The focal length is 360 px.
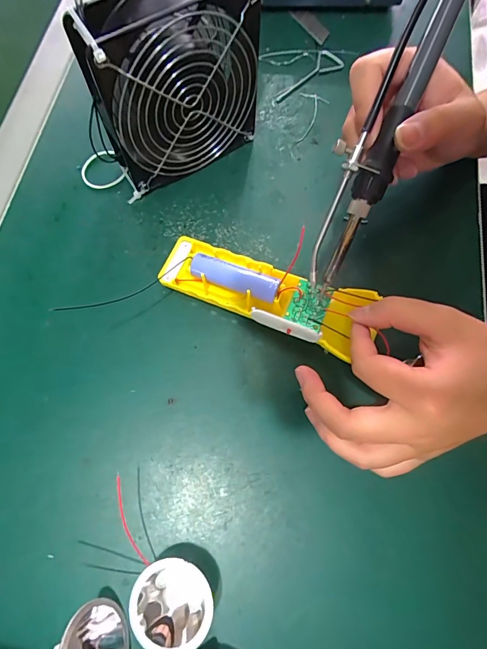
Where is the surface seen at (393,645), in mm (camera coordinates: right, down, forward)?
(90, 193, 217)

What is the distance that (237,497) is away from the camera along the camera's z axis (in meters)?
0.240

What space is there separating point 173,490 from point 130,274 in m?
0.168

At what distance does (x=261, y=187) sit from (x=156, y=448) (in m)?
0.230

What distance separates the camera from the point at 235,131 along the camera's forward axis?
12.17 inches

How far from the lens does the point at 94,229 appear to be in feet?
0.999

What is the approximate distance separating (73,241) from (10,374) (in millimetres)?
120

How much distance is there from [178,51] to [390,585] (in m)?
0.364

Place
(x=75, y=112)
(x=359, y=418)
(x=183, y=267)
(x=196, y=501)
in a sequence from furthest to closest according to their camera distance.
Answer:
(x=75, y=112) → (x=183, y=267) → (x=196, y=501) → (x=359, y=418)

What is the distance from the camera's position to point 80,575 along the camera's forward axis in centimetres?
22.0

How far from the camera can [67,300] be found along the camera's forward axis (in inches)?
11.18

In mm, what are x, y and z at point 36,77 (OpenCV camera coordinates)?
(-206, -245, 350)

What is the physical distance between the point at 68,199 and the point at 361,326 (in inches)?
10.53

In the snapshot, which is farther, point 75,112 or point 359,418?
point 75,112

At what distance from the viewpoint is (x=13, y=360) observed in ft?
0.874

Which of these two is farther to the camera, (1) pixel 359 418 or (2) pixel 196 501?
(2) pixel 196 501

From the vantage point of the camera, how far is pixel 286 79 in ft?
1.165

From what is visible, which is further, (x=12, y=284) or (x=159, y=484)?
(x=12, y=284)

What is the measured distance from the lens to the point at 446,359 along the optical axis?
0.203m

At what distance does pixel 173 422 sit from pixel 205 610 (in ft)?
0.360

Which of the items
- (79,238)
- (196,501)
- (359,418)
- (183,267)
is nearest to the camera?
(359,418)

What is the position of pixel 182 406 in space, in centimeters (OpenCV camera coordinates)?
(-4.5, 6.0, 26.0)

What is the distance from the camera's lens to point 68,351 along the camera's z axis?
0.271 meters
